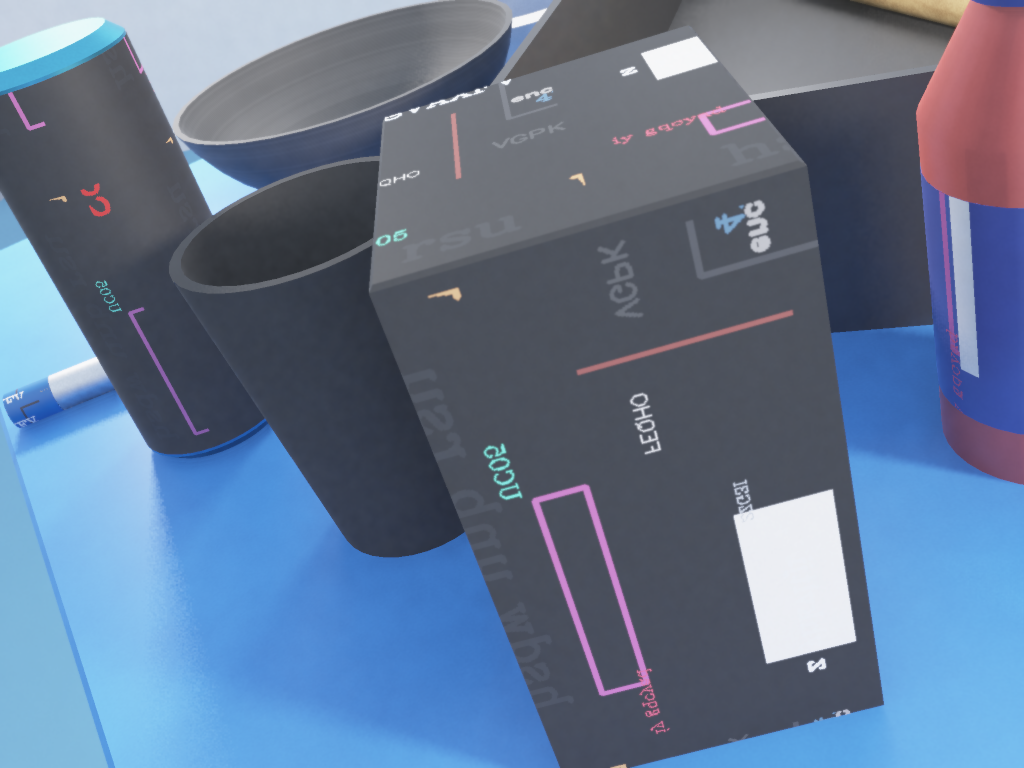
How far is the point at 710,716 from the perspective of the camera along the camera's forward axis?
0.21 metres

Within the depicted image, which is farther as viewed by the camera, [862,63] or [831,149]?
[862,63]

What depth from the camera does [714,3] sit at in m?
0.61

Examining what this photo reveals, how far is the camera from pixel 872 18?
519 millimetres

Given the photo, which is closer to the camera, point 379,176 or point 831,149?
point 379,176

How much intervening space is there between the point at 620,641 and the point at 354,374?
0.09m

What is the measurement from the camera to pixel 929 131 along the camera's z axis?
0.22 m

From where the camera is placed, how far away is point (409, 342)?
0.16m

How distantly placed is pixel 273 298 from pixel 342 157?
9.67 inches

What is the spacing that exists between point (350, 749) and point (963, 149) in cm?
18.1

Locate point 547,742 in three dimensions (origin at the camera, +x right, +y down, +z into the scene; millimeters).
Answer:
(7, 75, 230)

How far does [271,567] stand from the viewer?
30.6 cm

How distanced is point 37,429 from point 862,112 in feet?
1.03

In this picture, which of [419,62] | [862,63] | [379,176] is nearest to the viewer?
[379,176]

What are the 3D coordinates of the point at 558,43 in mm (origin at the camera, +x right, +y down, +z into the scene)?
(18, -130, 417)

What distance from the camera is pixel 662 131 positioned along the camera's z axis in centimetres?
17.5

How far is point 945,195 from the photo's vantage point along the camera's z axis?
8.91 inches
